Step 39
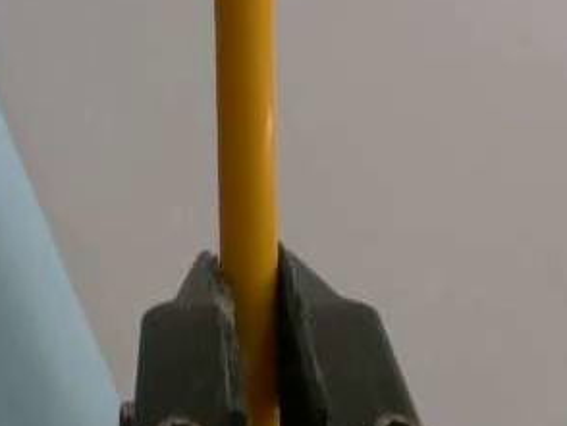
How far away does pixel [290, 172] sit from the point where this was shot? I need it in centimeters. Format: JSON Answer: {"answer_cm": 64.3}
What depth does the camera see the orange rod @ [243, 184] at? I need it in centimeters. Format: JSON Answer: {"answer_cm": 12.2}
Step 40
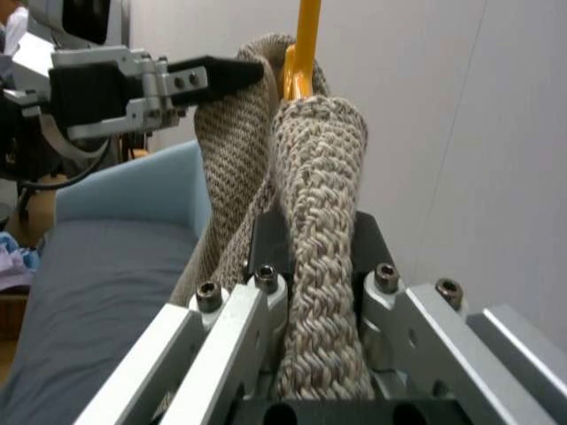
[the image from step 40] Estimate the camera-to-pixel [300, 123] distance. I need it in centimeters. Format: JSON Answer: {"answer_cm": 12.5}
